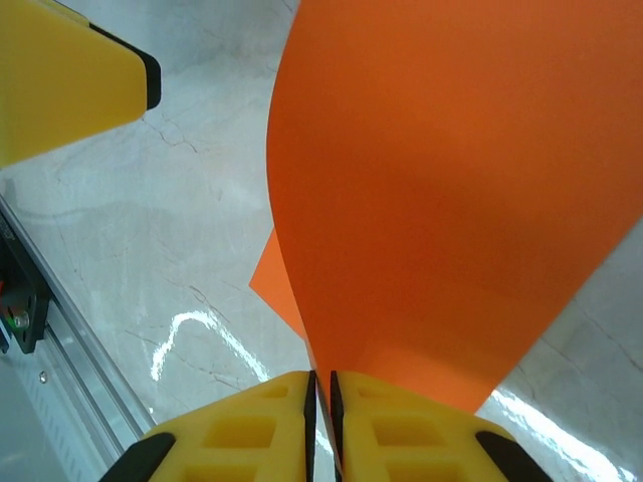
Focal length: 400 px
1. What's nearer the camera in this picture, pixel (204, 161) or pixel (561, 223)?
pixel (561, 223)
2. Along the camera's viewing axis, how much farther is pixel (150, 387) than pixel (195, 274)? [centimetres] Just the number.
3.3
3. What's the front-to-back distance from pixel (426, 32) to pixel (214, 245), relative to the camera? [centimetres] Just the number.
6.8
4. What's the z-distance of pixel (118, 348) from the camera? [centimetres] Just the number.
24.8
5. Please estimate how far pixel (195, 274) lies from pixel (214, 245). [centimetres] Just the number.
2.1
